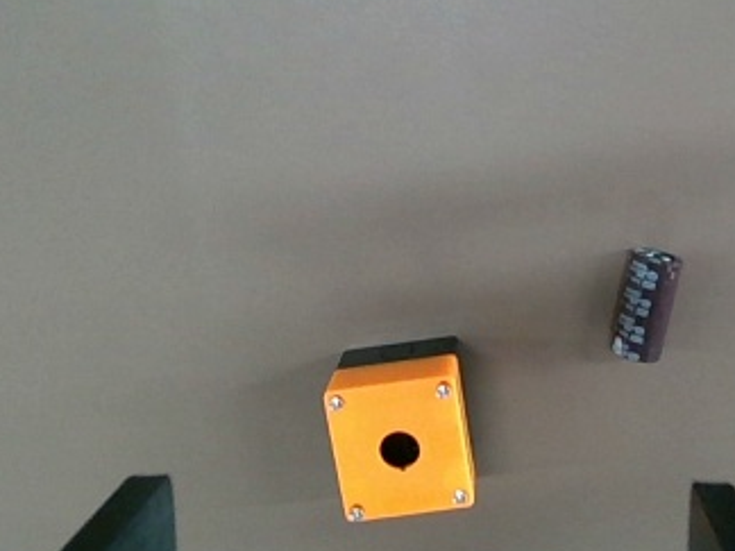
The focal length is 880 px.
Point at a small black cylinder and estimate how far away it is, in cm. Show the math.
Position in the image: (649, 300)
Endpoints: (631, 360), (656, 250)
Size in pixels = sqrt((656 - 631)^2 + (360 - 250)^2) = 113 px
Real size ≈ 6.6 cm
Distance = focal length * real size / size in pixels = 880 * 6.6 / 113 = 51.4 cm
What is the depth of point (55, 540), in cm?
55.3
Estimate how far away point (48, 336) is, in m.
0.53
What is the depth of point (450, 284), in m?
0.53
